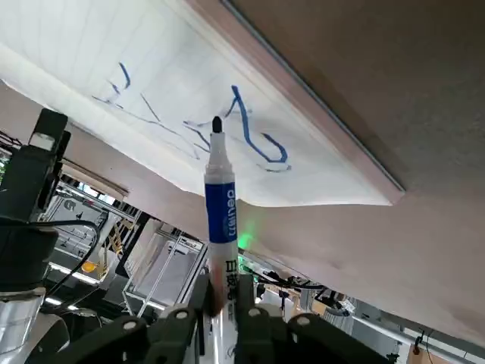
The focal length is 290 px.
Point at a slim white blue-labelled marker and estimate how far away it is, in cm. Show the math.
Pixel: (220, 174)
Endpoints: (209, 240), (236, 239)
Size in pixels = √((236 − 209)² + (240 − 239)²) = 27 px
True size ≈ 1.2 cm
Distance = focal length × true size ÷ size in pixels = 290 × 1.2 ÷ 27 = 12.9 cm
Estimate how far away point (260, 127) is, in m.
0.134
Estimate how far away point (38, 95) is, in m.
0.244
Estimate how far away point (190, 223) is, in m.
0.850
